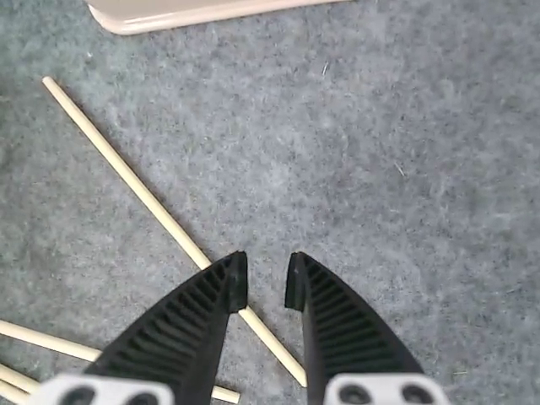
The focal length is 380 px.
The camera is separated from pixel x=459, y=300 by 174mm.
Straight-line distance, the long diagonal chopstick near x=126, y=173 to pixel x=159, y=326: 111mm.
Pixel x=91, y=116 is at a depth of 187mm.
